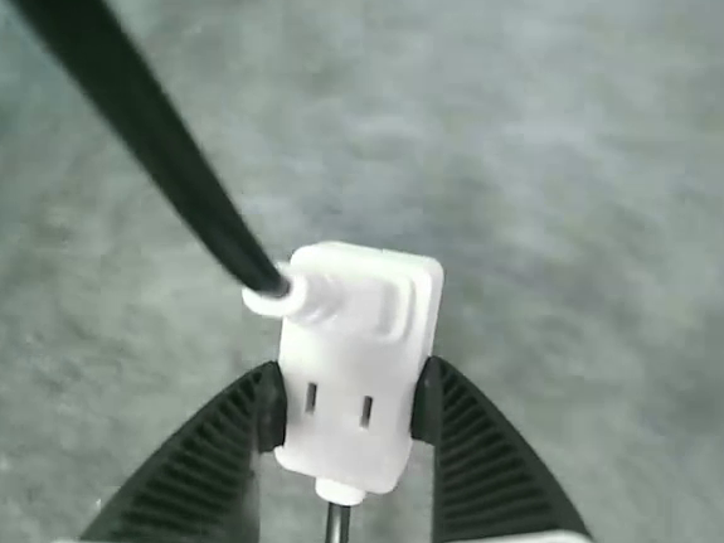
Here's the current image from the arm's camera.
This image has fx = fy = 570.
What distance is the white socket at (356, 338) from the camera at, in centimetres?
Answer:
12.0 centimetres.
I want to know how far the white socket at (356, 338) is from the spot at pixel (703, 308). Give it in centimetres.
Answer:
9.3 centimetres.
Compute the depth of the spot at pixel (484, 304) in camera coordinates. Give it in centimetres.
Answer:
14.6 centimetres.
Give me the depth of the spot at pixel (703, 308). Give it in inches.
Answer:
5.7 inches.
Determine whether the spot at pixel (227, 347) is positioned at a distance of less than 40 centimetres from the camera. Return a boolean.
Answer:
True
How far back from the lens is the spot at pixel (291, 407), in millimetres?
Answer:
125 millimetres.
